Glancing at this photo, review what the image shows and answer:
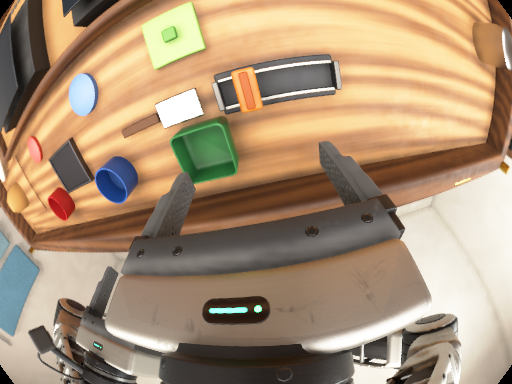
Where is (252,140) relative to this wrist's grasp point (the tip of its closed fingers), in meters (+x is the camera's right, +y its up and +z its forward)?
(-0.003, 0.058, 0.127)

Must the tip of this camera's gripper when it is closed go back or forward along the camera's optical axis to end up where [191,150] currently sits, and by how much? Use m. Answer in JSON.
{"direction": "forward", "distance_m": 0.130}

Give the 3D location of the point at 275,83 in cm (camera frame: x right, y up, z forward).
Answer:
(2.5, 14.2, 21.4)

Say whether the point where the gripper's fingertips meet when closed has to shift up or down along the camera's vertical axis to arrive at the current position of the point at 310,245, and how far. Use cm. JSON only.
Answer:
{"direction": "down", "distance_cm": 3.8}

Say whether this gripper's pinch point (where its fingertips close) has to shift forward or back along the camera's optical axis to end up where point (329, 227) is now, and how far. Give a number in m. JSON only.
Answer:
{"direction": "back", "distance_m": 0.093}

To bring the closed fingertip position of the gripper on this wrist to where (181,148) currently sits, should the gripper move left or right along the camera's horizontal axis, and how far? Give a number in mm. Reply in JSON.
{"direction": "left", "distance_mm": 109}

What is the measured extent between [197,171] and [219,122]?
0.105 metres

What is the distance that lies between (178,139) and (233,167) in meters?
0.094

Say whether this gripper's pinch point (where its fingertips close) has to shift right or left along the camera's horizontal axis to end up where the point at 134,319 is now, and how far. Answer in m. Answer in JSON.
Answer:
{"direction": "left", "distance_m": 0.038}

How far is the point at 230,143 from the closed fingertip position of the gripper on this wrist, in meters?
0.106

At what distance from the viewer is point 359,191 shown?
0.281 ft

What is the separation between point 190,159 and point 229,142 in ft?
0.282

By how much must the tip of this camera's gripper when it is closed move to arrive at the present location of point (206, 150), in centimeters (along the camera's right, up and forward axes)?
(-7.6, 4.5, 13.1)

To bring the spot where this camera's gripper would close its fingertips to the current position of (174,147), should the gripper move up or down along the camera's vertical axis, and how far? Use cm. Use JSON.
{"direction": "up", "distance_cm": 4.1}

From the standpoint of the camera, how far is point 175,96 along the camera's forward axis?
223mm

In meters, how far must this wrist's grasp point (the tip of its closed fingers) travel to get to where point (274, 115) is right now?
0.140

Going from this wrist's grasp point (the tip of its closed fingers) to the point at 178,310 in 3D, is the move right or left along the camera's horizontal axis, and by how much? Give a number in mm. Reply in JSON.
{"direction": "left", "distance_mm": 21}

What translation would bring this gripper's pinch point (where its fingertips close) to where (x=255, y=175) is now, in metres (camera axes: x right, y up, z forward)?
(0.002, 0.007, 0.165)

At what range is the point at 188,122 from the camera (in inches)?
10.08

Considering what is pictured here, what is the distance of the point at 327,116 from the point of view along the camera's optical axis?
0.253 m
